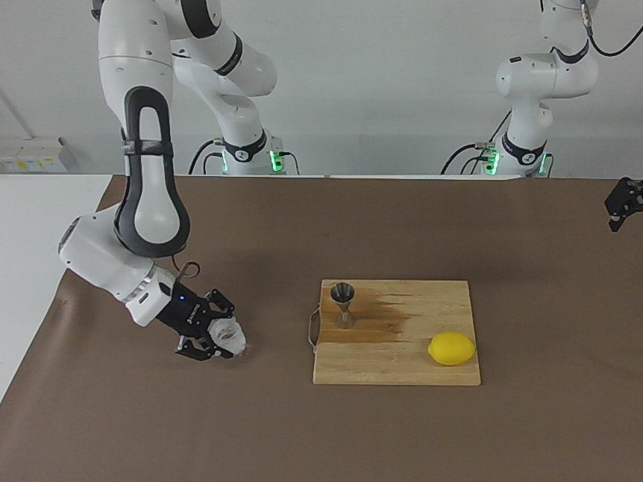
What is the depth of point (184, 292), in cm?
81.6
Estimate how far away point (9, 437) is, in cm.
83.9
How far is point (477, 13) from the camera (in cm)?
150.9
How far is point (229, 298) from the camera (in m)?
1.020
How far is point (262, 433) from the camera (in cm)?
84.8
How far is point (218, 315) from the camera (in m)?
0.879
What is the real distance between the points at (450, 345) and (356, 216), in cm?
44.7
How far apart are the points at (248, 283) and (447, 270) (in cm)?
46.2
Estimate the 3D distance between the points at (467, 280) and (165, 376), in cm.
66.8
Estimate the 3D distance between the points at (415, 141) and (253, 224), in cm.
102.2
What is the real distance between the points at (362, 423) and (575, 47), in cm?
94.6
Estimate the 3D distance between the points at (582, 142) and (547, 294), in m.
1.192
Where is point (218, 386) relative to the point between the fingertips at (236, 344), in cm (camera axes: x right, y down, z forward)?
-3.0, 8.1, -1.2
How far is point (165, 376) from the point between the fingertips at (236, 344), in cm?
15.3
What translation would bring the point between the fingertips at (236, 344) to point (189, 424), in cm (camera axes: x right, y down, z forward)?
-7.1, 14.1, -5.5
